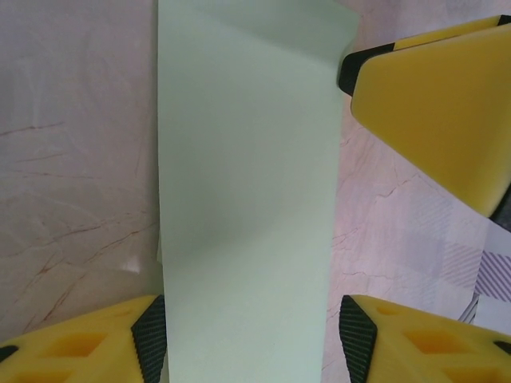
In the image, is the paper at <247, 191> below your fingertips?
No.
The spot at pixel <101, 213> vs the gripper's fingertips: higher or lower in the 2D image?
Higher.
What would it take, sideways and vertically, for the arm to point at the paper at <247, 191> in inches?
Left 0.1 in; up 0.9 in.
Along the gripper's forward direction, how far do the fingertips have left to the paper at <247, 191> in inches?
1.4 in.
